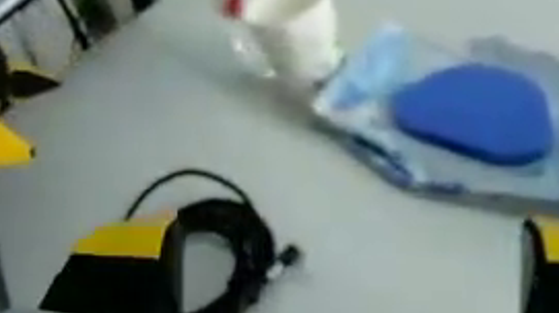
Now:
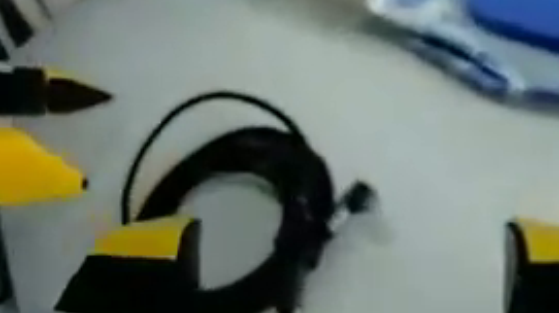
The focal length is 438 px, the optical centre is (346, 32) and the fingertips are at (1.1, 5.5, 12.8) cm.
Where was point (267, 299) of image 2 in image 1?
out of view
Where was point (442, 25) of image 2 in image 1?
[368, 129]
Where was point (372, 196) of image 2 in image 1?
[300, 256]
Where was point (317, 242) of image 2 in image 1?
[257, 284]
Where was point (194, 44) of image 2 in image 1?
[173, 126]
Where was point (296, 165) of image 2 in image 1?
[246, 228]
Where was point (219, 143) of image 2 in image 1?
[188, 211]
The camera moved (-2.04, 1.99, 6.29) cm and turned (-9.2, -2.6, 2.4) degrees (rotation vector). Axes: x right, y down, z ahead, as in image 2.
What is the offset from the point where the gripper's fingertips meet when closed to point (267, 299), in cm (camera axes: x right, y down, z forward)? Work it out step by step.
In image 1: out of view, so can't triangulate
Depth ≈ 14.1 cm
Right of the camera ≈ -3.0 cm
Down from the camera ≈ 10.1 cm
From the fingertips = (right, down, depth) - fingertips = (-3.0, 10.1, 14.1) - (1.1, 5.5, 12.8) = (-4.1, 4.6, 1.3) cm
Is that point where the fingertips would close? no
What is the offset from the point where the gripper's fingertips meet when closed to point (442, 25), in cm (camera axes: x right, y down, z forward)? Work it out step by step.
In image 1: (368, 129)
Lens distortion: small
Corrected for the turn = (368, 129) rotated by (9.2, 2.6, -2.4) degrees = (390, 56)
Disparity in x = 390 - 442 = -52 px
Pixels from centre = 390 - 346 = 44 px
Depth = (focal length * move right - pixels from centre * move ahead) / disparity = (438 * (-2.04) - 44 * 6.29) / (-52) = (-893.52 - 276.76) / (-52) = -1170.28 / (-52) = 22.5 cm
Right of the camera = (x - centre x) * depth / focal length = (442 - 346) * 22.5 / 438 = 4.9 cm
Down from the camera = (y - centre y) * depth / focal length = (25 - 32) * 22.5 / 438 = -0.4 cm
From the fingertips = (right, down, depth) - fingertips = (4.9, -0.4, 22.5) - (1.1, 5.5, 12.8) = (3.8, -5.9, 9.7) cm
Is that point where the fingertips would close? no
